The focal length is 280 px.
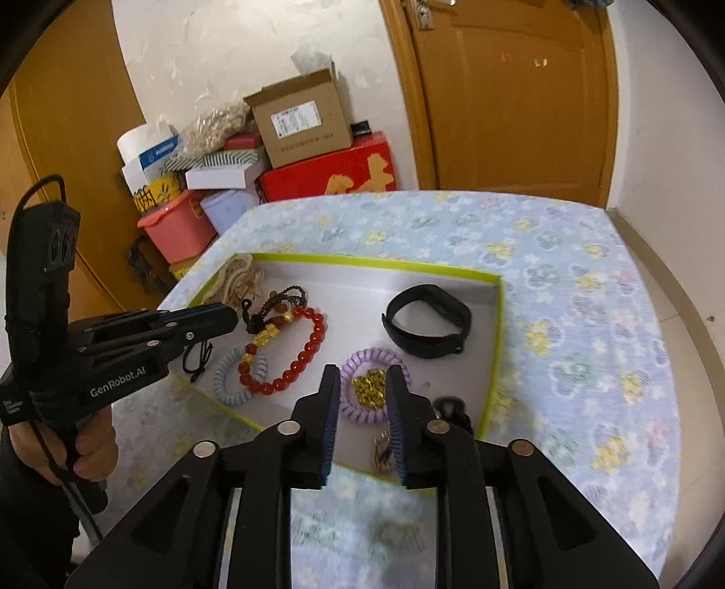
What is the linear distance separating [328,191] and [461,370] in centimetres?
73.7

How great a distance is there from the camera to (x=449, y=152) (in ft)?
2.622

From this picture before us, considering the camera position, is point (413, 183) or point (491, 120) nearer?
point (491, 120)

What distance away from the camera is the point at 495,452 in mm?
68

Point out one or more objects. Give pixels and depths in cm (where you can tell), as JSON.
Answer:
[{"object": "red bead bracelet", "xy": [295, 358]}, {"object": "black wristband", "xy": [426, 322], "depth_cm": 20.8}, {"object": "purple coil hair tie", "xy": [347, 371]}, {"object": "pale blue coil tie", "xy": [231, 376]}, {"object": "flowered cloth", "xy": [567, 281], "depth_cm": 20.0}]

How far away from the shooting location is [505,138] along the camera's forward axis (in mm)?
732

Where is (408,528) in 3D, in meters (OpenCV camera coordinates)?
(0.026, 0.123, 0.115)

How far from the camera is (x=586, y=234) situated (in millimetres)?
231

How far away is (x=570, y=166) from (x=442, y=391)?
1.137 meters

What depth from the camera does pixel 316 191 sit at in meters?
0.779

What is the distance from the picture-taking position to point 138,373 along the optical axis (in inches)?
3.80

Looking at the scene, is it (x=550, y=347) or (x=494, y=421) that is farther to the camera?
(x=550, y=347)

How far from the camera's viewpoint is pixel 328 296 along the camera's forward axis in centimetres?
25.3

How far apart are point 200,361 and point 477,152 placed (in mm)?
966

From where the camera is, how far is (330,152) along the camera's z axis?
708mm

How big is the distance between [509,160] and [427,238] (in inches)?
31.97

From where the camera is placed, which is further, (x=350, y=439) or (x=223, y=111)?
(x=223, y=111)

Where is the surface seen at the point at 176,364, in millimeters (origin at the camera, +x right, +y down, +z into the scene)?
(-190, 62, 239)
